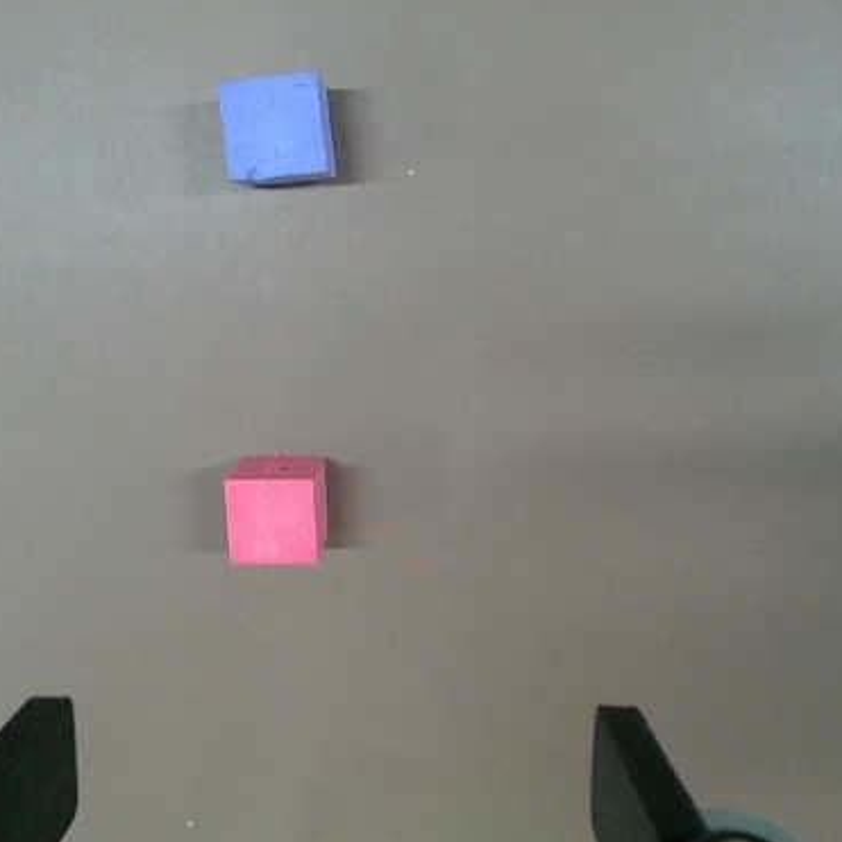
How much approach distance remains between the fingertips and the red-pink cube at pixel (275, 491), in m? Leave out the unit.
0.415
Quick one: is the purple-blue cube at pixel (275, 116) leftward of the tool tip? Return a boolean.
true
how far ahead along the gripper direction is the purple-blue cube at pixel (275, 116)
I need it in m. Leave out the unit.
0.386
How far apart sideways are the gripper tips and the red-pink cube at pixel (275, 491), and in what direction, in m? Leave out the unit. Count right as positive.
-0.066
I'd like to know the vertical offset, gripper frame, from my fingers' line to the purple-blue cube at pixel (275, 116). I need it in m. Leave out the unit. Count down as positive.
-0.214
